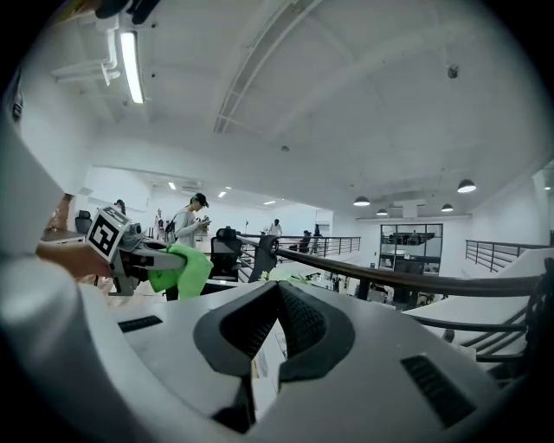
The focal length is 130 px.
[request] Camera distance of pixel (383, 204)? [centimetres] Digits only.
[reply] 471.0
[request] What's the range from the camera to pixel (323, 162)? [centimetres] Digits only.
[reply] 360.5
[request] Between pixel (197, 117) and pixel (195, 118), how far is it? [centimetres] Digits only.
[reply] 8.0
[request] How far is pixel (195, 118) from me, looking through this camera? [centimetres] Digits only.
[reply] 219.6
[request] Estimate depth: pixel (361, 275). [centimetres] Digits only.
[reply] 65.1
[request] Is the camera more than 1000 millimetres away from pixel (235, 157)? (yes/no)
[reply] yes
